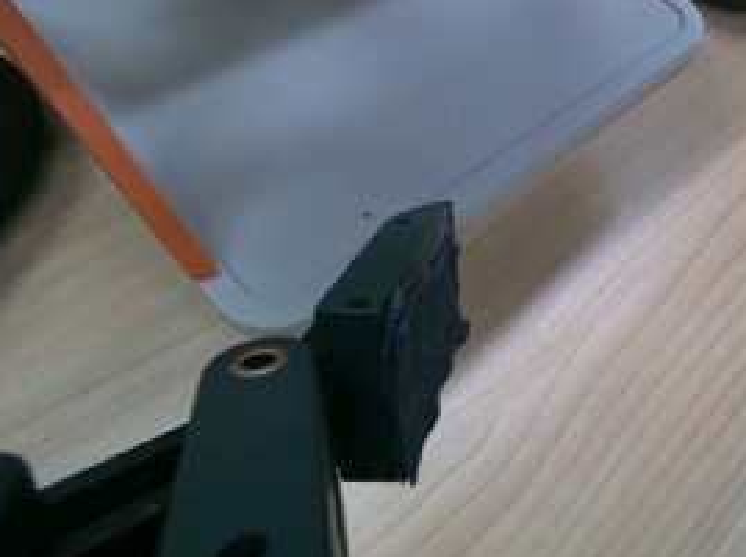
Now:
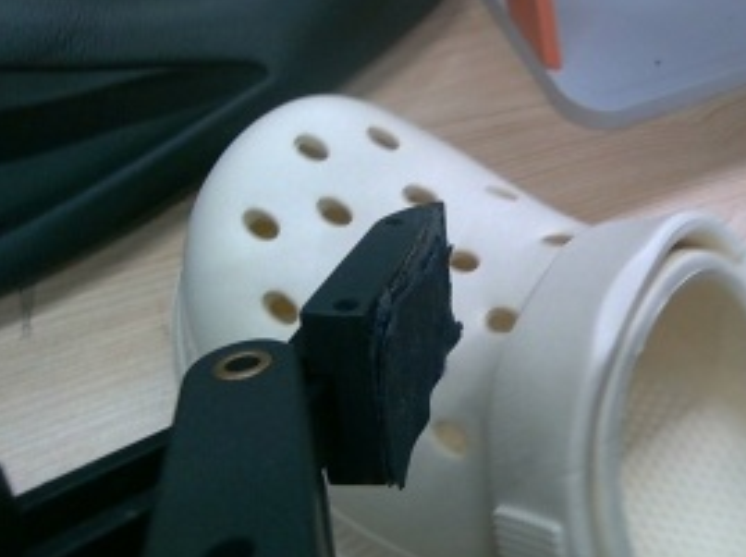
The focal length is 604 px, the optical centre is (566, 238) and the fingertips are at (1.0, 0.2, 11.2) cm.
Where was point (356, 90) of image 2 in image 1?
out of view
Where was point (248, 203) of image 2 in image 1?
out of view
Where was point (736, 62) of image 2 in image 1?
[478, 179]
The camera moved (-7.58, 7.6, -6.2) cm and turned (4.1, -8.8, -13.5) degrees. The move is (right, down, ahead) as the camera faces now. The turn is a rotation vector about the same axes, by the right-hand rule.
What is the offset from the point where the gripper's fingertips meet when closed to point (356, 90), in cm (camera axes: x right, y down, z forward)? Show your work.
Match in image 1: out of view, so can't triangulate
Depth by eye: about 24.9 cm
Right of the camera = (x - centre x) * depth / focal length = (356 - 566) * 24.9 / 604 = -8.7 cm
Down from the camera = (y - centre y) * depth / focal length = (90 - 238) * 24.9 / 604 = -6.1 cm
Offset = (right, down, depth) - fingertips = (-8.7, -6.1, 24.9) - (1.0, 0.2, 11.2) = (-9.7, -6.3, 13.7) cm
Is that point where the fingertips would close? no
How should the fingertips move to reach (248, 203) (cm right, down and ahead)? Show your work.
Match in image 1: out of view, so can't triangulate
Depth by eye: about 16.8 cm
Right of the camera = (x - centre x) * depth / focal length = (248 - 566) * 16.8 / 604 = -8.8 cm
Down from the camera = (y - centre y) * depth / focal length = (203 - 238) * 16.8 / 604 = -1.0 cm
Offset = (right, down, depth) - fingertips = (-8.8, -1.0, 16.8) - (1.0, 0.2, 11.2) = (-9.8, -1.2, 5.6) cm
Is that point where the fingertips would close? no
